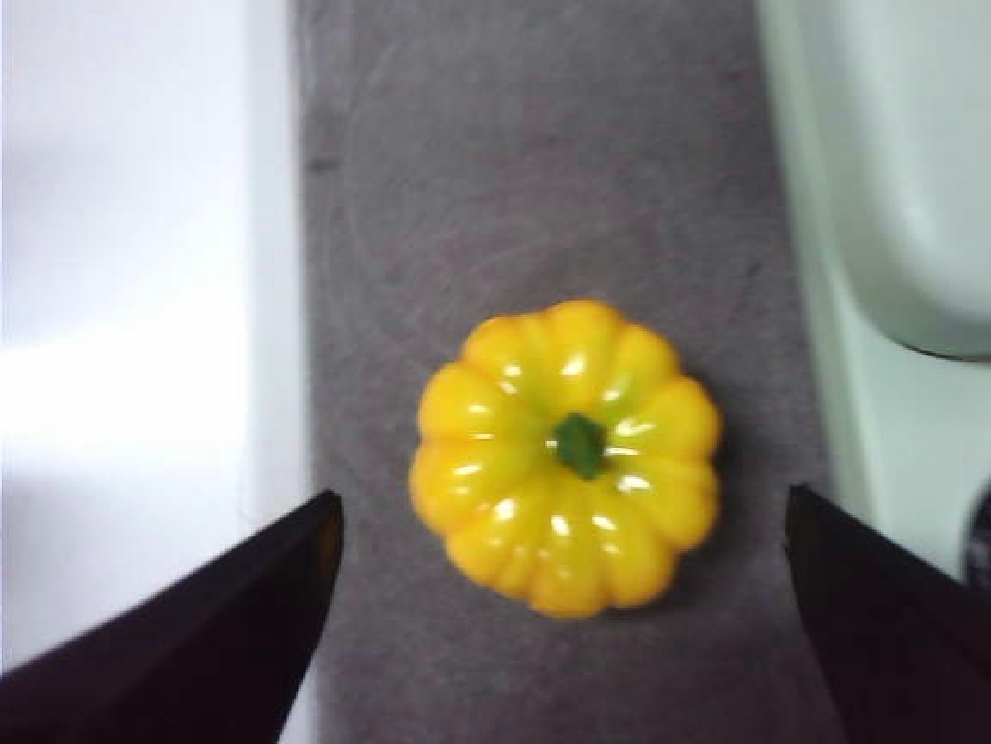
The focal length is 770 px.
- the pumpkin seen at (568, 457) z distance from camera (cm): 18
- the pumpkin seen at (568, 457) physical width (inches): 3
